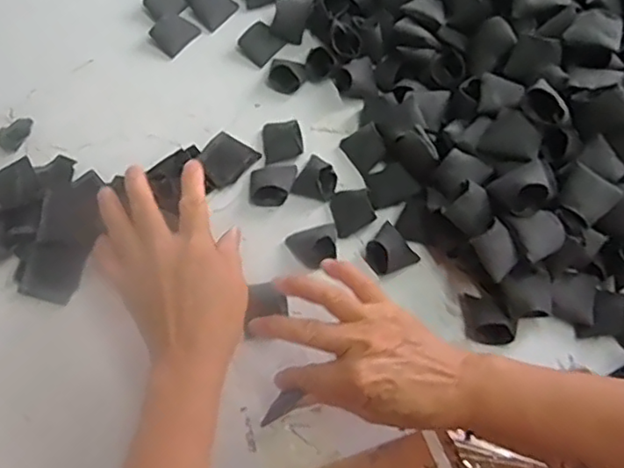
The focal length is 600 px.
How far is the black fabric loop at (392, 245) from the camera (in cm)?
51.2
